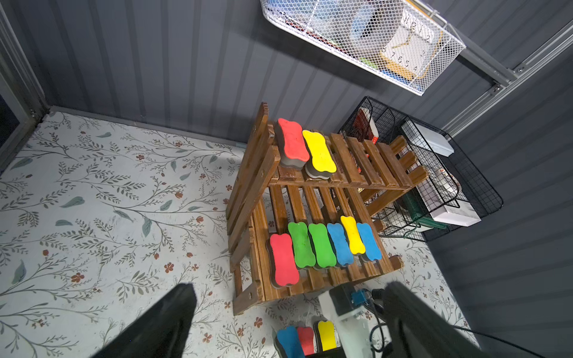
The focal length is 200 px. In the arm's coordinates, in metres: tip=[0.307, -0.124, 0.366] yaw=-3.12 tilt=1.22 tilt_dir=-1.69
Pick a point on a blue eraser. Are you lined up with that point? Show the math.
Blue eraser: pixel (365, 230)
Going straight down, the gripper lands at: (210, 346)
Error right in the picture ≈ 0.240 m
Error up in the picture ≈ 0.167 m
Picture right, in the arm's axes = (cos(yaw), sin(yaw)) = (cos(-3.12), sin(-3.12)) = (-1.000, -0.022)
Picture up, in the arm's axes = (-sin(yaw), cos(yaw)) = (0.022, -1.000)
Move = error right · picture right + error up · picture up = 0.240 · (-1.000, -0.022) + 0.167 · (0.022, -1.000) = (-0.236, -0.172) m
Goal = tip + move = (0.307, -0.124) + (-0.236, -0.172) = (0.071, -0.296) m
Length of the move = √((-0.236)² + (-0.172)²) = 0.292 m
Lined up (within 0.02 m)? 0.292 ≥ 0.02, so no
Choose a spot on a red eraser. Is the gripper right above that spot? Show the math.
Red eraser: pixel (287, 276)
Going straight down, the gripper lands at: (210, 346)
Error right in the picture ≈ 0.072 m
Error up in the picture ≈ 0.065 m
Picture right, in the arm's axes = (cos(yaw), sin(yaw)) = (cos(-3.12), sin(-3.12)) = (-1.000, -0.022)
Picture up, in the arm's axes = (-sin(yaw), cos(yaw)) = (0.022, -1.000)
Move = error right · picture right + error up · picture up = 0.072 · (-1.000, -0.022) + 0.065 · (0.022, -1.000) = (-0.071, -0.067) m
Goal = tip + move = (0.307, -0.124) + (-0.071, -0.067) = (0.236, -0.191) m
Length of the move = √((-0.071)² + (-0.067)²) = 0.098 m
Lined up (within 0.02 m)? 0.098 ≥ 0.02, so no
